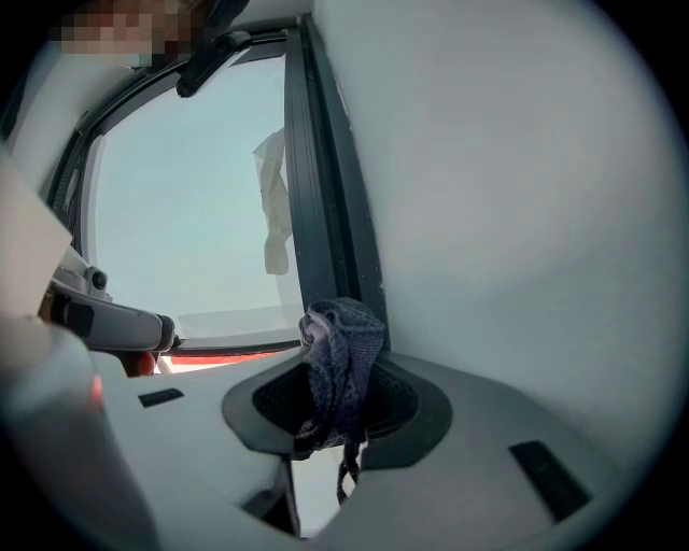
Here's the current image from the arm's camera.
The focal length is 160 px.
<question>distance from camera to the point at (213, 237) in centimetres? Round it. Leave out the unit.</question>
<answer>27</answer>
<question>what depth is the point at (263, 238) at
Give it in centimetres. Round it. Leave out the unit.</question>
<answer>29</answer>
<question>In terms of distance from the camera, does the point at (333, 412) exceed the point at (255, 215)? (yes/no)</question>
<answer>no</answer>
